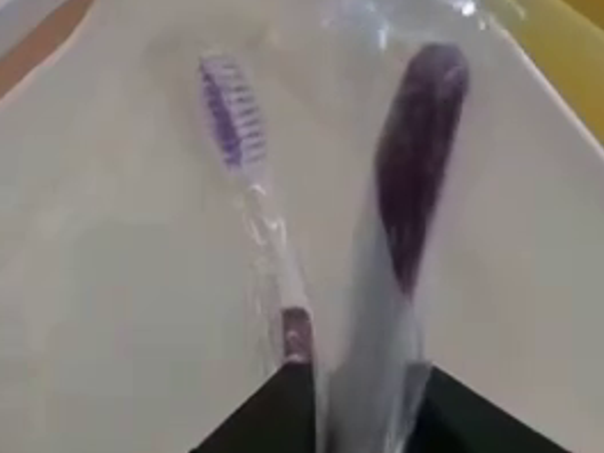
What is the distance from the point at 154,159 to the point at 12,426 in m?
0.071

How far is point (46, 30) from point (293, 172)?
2.64 inches

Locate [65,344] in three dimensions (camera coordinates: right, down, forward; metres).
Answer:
(-0.056, 0.028, 0.173)

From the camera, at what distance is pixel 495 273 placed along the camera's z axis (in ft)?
0.636

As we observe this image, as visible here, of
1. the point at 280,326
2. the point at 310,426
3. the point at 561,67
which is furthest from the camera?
the point at 280,326

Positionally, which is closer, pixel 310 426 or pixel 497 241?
pixel 310 426

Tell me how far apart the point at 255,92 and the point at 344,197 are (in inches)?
1.35

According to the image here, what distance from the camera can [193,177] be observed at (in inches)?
7.11

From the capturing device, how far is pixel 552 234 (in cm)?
18.6

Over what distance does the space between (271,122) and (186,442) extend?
81 mm

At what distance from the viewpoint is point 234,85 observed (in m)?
0.179

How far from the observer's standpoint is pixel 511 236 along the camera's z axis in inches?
7.42

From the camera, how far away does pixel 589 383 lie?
203 mm

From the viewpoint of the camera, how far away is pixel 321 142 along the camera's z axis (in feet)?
0.613

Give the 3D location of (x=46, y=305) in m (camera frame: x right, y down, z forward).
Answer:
(-0.060, 0.019, 0.173)

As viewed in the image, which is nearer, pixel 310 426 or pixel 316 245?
pixel 310 426

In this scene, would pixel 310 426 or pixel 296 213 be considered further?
pixel 296 213

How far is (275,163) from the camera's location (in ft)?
0.606

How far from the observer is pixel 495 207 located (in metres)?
0.184

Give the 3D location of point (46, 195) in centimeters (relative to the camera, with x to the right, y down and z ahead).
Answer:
(-6.0, -0.7, 17.3)

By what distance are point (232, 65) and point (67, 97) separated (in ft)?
0.130

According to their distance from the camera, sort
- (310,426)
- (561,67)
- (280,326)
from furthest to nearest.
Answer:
(280,326)
(561,67)
(310,426)

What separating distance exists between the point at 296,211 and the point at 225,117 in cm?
2.9
